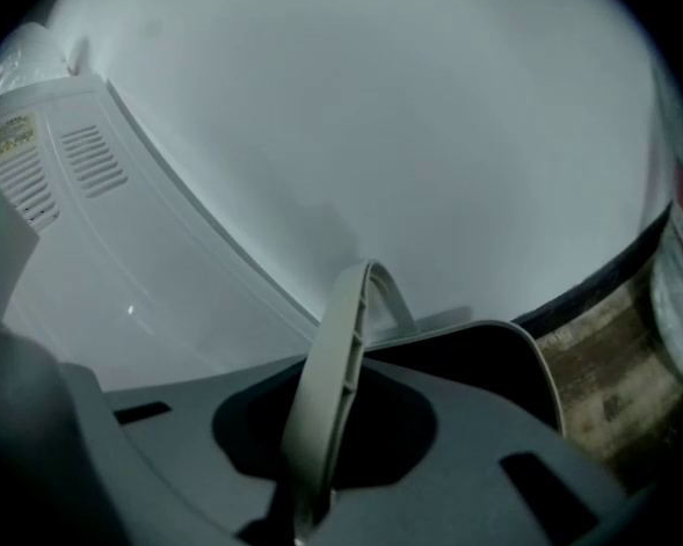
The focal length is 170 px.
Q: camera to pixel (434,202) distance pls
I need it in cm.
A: around 12 centimetres
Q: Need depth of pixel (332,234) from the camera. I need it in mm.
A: around 150 millimetres
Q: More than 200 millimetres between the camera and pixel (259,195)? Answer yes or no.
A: no
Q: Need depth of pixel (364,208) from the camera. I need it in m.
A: around 0.13 metres
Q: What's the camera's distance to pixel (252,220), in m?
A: around 0.15 metres
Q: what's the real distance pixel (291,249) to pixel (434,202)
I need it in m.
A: around 0.13 metres
